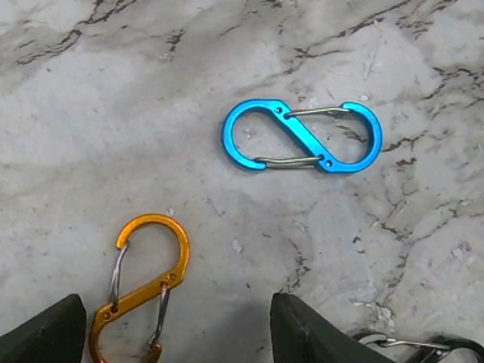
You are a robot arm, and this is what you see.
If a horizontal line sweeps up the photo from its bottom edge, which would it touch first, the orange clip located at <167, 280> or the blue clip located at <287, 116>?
the orange clip

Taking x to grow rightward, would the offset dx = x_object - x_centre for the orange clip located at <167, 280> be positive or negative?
negative

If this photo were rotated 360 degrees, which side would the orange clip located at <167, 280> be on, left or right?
left

